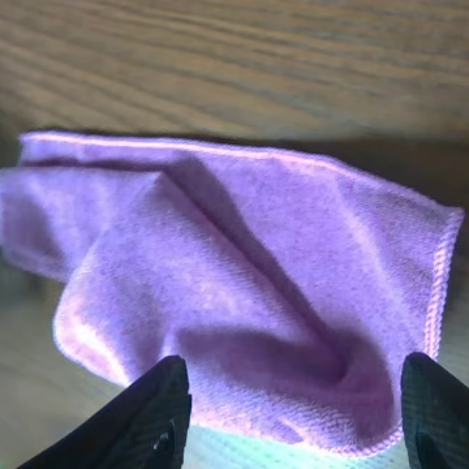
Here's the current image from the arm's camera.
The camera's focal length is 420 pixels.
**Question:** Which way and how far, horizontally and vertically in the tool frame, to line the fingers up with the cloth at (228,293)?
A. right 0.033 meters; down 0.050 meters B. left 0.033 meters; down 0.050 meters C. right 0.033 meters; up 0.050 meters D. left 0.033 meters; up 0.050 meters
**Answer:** B

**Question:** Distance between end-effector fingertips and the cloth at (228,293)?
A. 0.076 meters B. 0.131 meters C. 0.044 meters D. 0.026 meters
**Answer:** B

